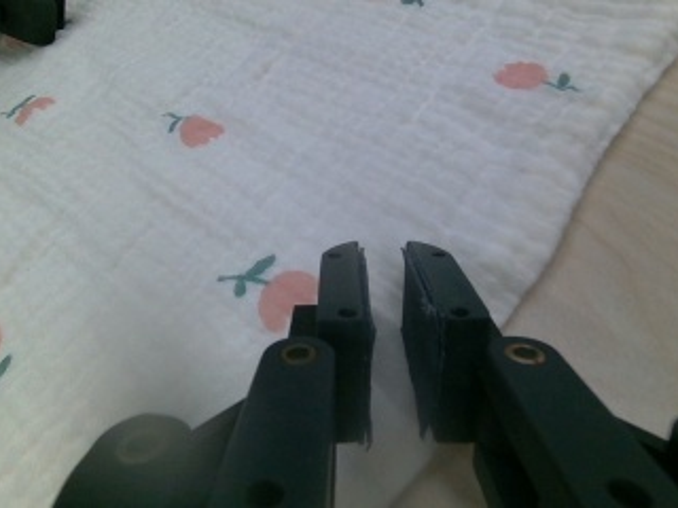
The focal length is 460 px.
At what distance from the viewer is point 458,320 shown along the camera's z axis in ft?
0.232

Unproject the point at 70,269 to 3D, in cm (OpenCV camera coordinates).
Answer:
(-7.8, 0.5, 13.4)

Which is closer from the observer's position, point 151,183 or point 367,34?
point 151,183

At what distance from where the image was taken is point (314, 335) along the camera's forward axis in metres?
0.077

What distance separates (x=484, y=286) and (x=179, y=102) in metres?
0.139

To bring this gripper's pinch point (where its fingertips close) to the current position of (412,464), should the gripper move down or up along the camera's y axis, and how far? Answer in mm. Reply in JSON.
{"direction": "down", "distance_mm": 33}

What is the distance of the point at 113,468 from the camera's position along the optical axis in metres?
0.051

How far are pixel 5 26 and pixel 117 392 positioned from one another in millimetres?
214

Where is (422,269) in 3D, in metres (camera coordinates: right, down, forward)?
(0.016, 0.003, 0.086)

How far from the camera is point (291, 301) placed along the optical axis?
102 mm

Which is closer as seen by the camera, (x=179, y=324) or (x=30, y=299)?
(x=179, y=324)

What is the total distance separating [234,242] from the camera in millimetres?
120

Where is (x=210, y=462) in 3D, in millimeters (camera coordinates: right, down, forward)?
(-15, 25, 54)

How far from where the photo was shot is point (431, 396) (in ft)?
0.249

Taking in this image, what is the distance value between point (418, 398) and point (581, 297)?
50 millimetres

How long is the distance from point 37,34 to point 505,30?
214 millimetres

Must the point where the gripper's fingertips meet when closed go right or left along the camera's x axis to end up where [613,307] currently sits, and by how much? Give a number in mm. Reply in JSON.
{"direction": "right", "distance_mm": 52}

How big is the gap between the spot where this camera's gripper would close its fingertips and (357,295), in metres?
0.033

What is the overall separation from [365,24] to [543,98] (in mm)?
76

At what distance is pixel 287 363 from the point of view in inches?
2.58

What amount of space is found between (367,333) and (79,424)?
0.069 meters

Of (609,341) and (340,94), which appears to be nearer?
(609,341)

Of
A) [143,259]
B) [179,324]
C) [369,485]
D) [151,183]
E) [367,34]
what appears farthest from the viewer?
[367,34]

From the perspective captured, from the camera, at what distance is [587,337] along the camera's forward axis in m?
0.101

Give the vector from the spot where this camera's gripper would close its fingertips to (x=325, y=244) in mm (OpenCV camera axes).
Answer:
(-13, -9, -1)

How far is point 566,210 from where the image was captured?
0.117 metres

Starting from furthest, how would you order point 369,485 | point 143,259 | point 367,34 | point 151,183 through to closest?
1. point 367,34
2. point 151,183
3. point 143,259
4. point 369,485
